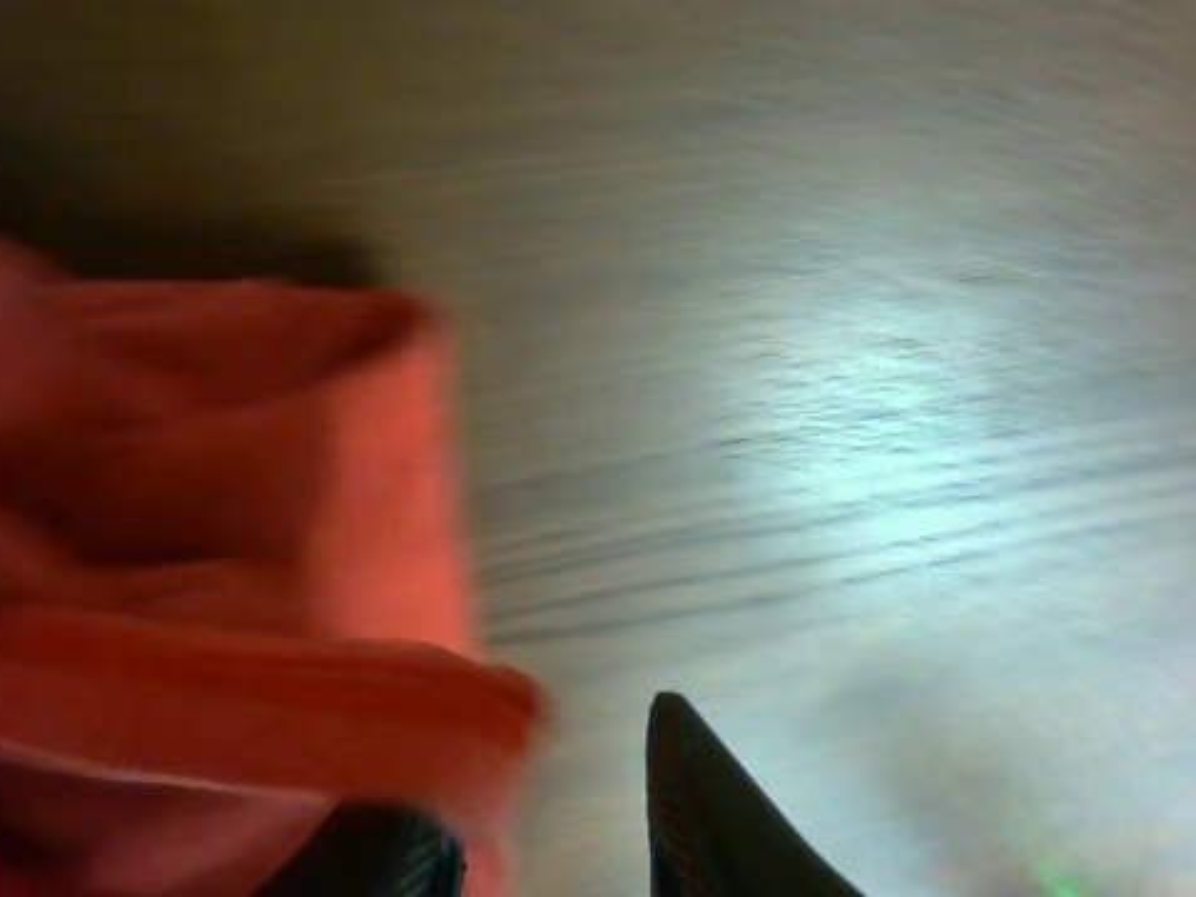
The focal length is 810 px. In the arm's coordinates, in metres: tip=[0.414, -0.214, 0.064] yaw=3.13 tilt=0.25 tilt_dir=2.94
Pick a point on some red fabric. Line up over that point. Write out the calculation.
Red fabric: pixel (108, 474)
Where the gripper would land: (469, 451)
Gap right in the picture ≈ -0.058 m
Gap up in the picture ≈ 0.012 m, ignoring height (the point only appears below the landing spot because of the viewpoint)
Picture right, in the arm's axes = (cos(yaw), sin(yaw)) = (cos(3.13), sin(3.13)) = (-1.000, 0.012)
Picture up, in the arm's axes = (-sin(yaw), cos(yaw)) = (-0.012, -1.000)
Move = gap right × picture right + gap up × picture up = -0.058 × (-1.000, 0.012) + 0.012 × (-0.012, -1.000) = (0.058, -0.013) m
Target = tip + move = (0.414, -0.214) + (0.058, -0.013) = (0.472, -0.227) m
Distance to move = √(0.058² + (-0.013)²) = 0.059 m
Lined up already (within 0.02 m)? 0.059 ≥ 0.02, so no
